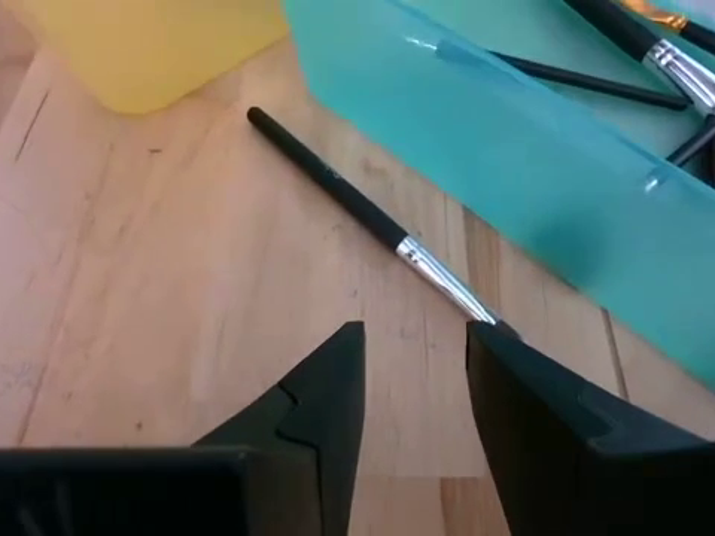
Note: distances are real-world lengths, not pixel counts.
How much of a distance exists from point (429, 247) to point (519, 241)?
31mm

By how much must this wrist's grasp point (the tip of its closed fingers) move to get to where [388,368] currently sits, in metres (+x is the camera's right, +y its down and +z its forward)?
(-0.006, 0.013, 0.042)

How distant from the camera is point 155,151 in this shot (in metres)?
0.189

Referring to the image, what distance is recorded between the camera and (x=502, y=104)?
0.125 m

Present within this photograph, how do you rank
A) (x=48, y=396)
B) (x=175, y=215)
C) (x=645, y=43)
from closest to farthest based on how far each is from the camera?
(x=48, y=396) → (x=175, y=215) → (x=645, y=43)

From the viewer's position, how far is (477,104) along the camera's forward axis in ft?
0.434

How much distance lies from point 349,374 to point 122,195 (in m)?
0.137

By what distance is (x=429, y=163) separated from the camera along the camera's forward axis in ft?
0.568

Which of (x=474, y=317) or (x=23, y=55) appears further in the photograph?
(x=23, y=55)

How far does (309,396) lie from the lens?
2.79 inches

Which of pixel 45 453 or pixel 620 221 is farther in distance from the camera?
pixel 620 221

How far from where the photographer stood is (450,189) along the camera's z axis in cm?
17.6

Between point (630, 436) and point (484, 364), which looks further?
point (484, 364)

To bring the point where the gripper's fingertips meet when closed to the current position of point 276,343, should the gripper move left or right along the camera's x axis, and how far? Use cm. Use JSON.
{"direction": "left", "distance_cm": 4.1}

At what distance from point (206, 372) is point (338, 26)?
115 millimetres

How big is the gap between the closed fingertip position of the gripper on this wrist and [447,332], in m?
0.048

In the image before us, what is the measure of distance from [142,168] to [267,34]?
0.258ft

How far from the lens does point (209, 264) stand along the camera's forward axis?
0.546 feet

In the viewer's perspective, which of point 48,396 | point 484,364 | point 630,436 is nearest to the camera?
point 630,436

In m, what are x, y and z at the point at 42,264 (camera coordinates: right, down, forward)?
(-0.105, -0.001, 0.167)

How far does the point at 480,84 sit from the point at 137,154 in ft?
0.431

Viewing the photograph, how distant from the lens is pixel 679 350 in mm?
144

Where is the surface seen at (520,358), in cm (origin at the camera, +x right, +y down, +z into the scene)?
(2.9, 1.6, 8.5)

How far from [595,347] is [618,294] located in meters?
0.019

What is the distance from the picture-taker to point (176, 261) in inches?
6.58

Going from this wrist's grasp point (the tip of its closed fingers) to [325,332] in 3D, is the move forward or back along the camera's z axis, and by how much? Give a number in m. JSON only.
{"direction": "forward", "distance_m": 0.047}

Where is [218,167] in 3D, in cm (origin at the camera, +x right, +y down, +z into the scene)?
(-5.2, -3.8, 18.5)
